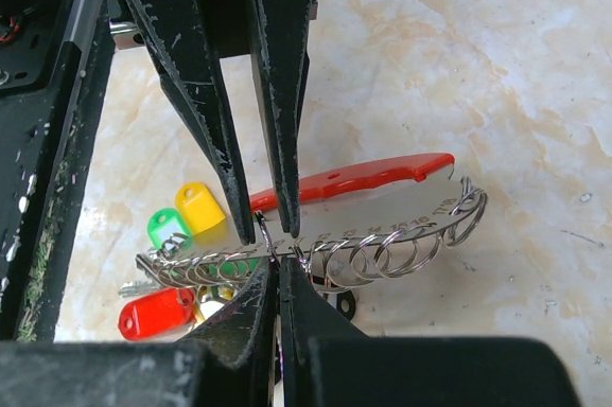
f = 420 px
I'm curious how wide the red handle @ (161, 312) is. Give it in centimetres.
2.0 cm
From the camera, how far is the red handle @ (161, 312) in centimetres?
21.6 cm
